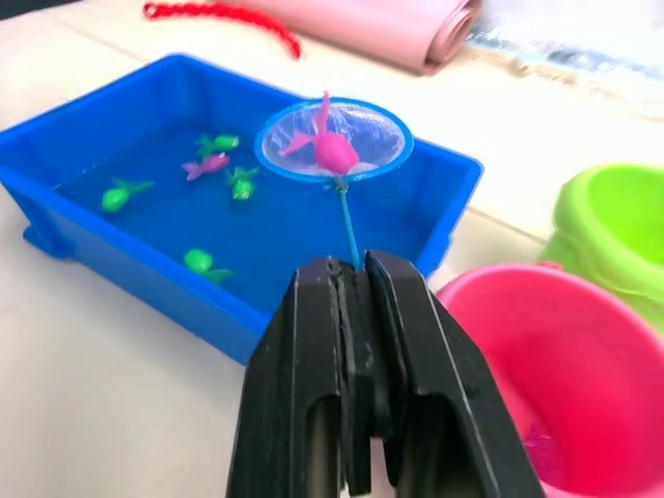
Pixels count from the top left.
Could you tell me how far apart the pink fish located at x=334, y=153 and the spot at x=165, y=376 really are? Give it in centimetres. Answer in a sentence. Answer: distance from the pink fish located at x=334, y=153 to the spot at x=165, y=376 is roughly 16 centimetres
Does the camera see the spot at x=610, y=40 from a shorter distance than the pink fish located at x=334, y=153? Answer: no
I'd like the distance from the camera to the spot at x=389, y=329. Give it in centimetres. Answer in a sentence. Answer: The spot at x=389, y=329 has a depth from the camera of 7 centimetres.
Tell me the distance between the camera and the spot at x=18, y=229. Give it in centimetres. Answer in a sentence. Answer: The spot at x=18, y=229 is at a depth of 29 centimetres.
